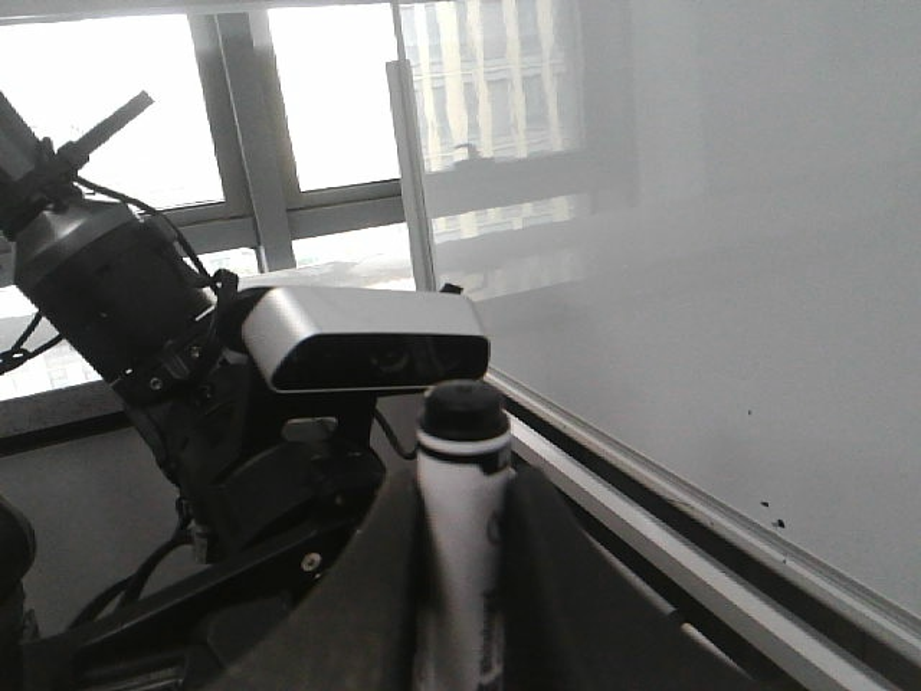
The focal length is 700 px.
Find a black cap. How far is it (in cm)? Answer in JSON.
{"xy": [462, 411], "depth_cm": 10.7}
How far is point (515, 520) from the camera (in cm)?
9.4
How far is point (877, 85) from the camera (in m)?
0.255
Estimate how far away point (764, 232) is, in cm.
31.8
